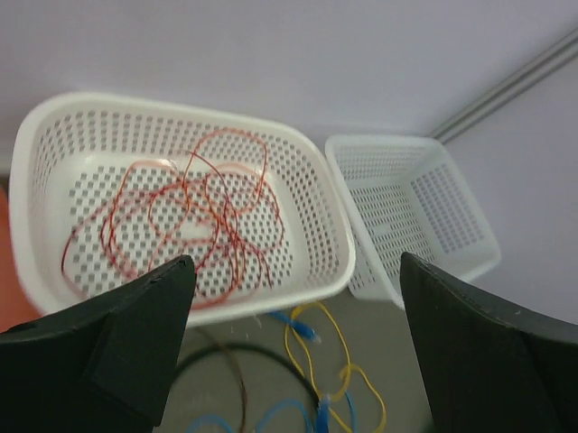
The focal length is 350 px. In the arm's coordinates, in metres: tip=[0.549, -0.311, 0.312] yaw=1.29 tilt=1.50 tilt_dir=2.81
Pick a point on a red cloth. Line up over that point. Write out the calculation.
Red cloth: at (16, 310)
Going straight down, the gripper lands at: (144, 375)
Error right in the picture ≈ -0.122 m
Error up in the picture ≈ 0.039 m
Picture right, in the arm's axes = (cos(yaw), sin(yaw)) = (cos(1.29), sin(1.29)) = (0.277, 0.961)
Picture up, in the arm's axes = (-sin(yaw), cos(yaw)) = (-0.961, 0.277)
Move = error right × picture right + error up × picture up = -0.122 × (0.277, 0.961) + 0.039 × (-0.961, 0.277) = (-0.071, -0.106) m
Target = tip + move = (0.549, -0.311) + (-0.071, -0.106) = (0.478, -0.417) m
Length of the move = √((-0.071)² + (-0.106)²) = 0.128 m
Already lined up (within 0.02 m)? 0.128 ≥ 0.02, so no
